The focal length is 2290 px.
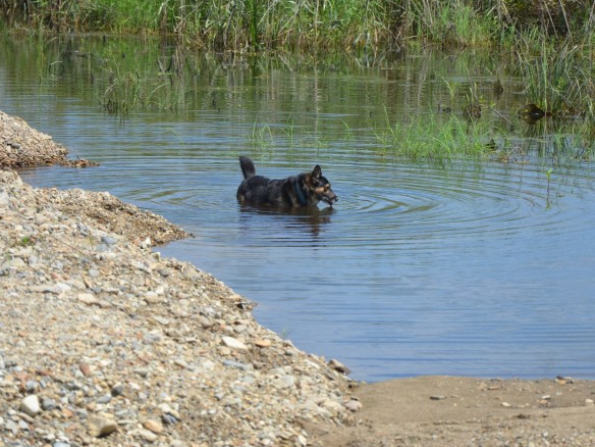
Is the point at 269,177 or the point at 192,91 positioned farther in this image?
the point at 192,91

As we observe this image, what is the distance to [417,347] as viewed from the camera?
49.0ft

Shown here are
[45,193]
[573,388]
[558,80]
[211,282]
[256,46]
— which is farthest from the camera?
[256,46]

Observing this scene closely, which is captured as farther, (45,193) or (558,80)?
(558,80)

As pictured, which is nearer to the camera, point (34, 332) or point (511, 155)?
point (34, 332)

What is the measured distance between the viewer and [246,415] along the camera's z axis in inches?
454

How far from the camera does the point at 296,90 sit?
41800 mm

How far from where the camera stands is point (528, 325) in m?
16.1

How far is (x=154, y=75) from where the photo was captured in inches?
1751

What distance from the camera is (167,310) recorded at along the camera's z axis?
14.1 m

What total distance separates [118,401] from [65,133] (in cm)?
2161

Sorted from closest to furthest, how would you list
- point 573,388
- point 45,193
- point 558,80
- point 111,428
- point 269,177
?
point 111,428 → point 573,388 → point 45,193 → point 269,177 → point 558,80

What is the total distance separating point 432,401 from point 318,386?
64 cm

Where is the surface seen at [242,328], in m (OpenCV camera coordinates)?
(-0.33, 0.64, 13.97)

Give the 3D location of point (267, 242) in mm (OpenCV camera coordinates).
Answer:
(-274, 172, 20918)

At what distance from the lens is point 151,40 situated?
57531 mm

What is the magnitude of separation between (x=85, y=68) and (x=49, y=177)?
2027cm

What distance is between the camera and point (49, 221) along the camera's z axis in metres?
17.3

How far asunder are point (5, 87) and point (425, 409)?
29.6 metres

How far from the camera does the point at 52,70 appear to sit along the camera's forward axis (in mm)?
45773

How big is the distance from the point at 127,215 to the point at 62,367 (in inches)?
369

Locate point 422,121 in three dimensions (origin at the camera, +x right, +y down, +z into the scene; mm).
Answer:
(1840, -1495, 33797)

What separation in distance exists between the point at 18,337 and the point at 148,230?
8.65 meters
